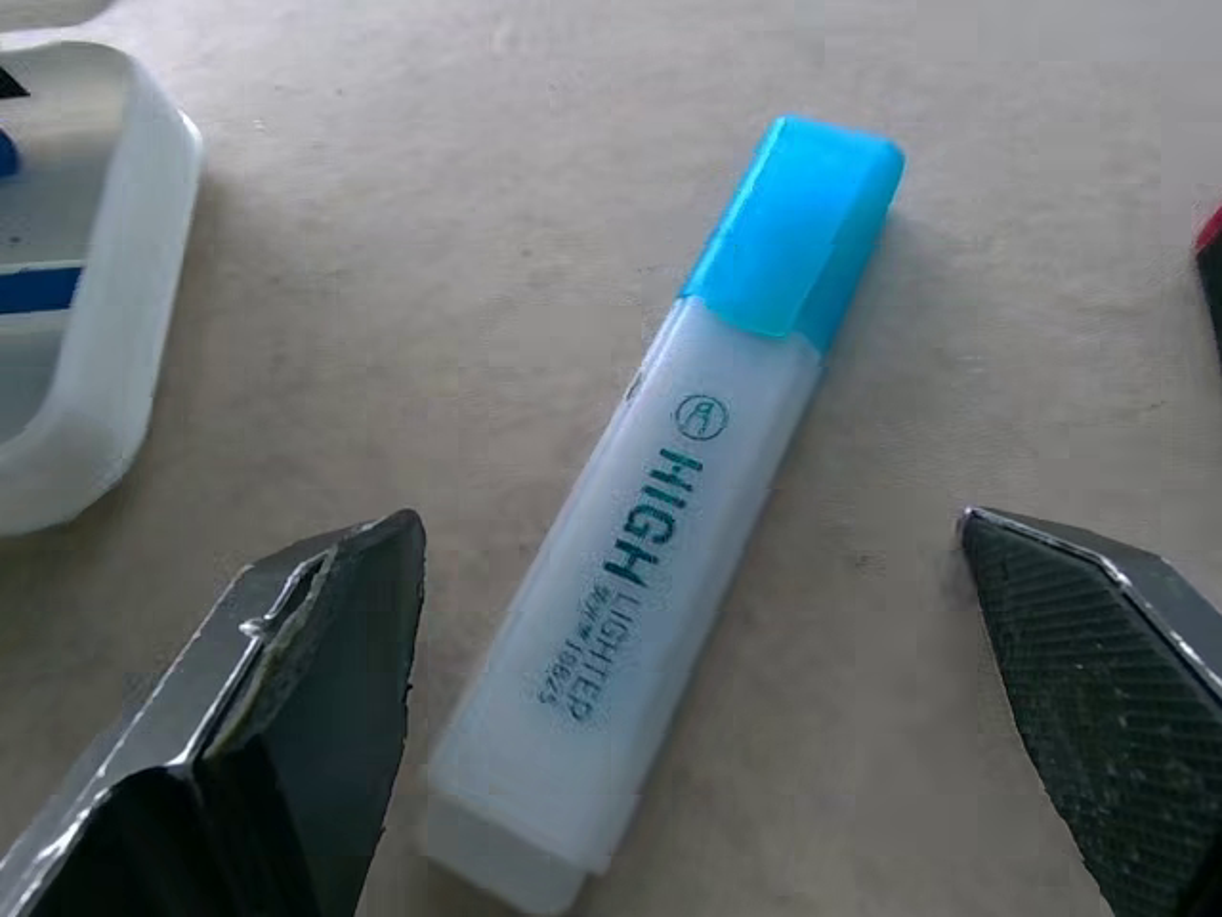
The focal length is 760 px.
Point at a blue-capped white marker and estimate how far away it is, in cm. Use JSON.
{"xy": [541, 763], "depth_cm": 8.5}
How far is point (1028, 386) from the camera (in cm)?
11.3
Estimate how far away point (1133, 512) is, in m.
0.103
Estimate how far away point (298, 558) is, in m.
0.075
